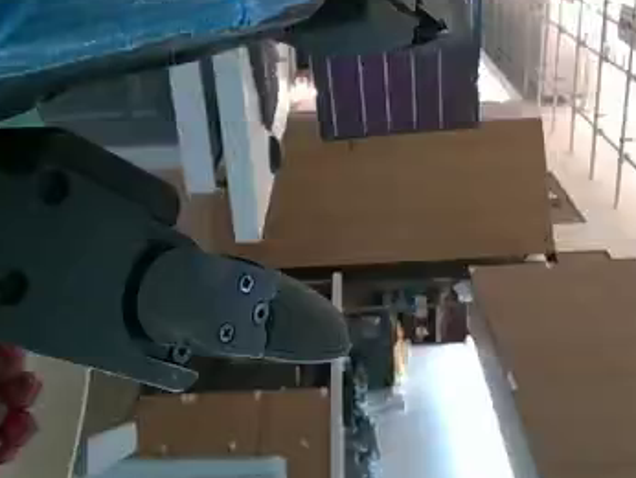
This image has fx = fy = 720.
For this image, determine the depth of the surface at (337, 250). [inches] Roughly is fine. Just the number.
156
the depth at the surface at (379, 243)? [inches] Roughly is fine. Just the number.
157
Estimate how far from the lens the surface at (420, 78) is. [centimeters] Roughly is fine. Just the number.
148
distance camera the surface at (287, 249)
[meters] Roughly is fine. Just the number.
3.97
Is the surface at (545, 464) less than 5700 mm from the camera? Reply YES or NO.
YES
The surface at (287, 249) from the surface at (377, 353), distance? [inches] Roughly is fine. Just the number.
38
